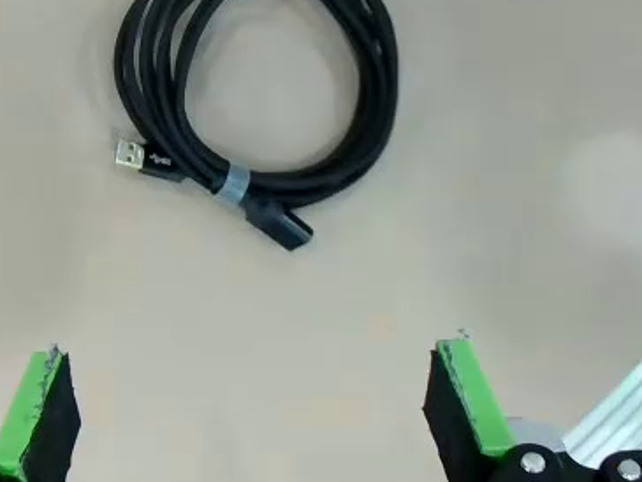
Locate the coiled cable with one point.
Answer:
(255, 74)

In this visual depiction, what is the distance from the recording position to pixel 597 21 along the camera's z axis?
1.242 feet

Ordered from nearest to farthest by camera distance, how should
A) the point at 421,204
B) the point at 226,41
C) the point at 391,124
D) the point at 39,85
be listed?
the point at 39,85 < the point at 226,41 < the point at 391,124 < the point at 421,204

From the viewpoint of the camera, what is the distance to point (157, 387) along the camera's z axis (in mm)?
306

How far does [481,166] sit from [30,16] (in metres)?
0.25

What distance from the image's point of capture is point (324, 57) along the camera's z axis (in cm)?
31.2

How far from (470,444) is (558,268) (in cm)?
30.7

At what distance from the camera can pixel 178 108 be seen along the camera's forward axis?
0.902ft

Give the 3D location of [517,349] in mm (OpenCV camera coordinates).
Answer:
(125, 69, 389)

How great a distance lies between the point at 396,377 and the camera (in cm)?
35.7

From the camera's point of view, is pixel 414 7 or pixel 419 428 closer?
pixel 414 7

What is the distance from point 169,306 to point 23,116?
0.374 ft

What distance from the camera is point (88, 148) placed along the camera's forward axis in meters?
0.28

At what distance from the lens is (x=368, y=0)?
0.989 feet

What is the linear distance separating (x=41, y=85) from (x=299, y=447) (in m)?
0.23

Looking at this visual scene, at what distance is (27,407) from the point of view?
11.0 cm

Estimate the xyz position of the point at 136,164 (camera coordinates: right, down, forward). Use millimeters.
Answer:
(-83, -34, 277)
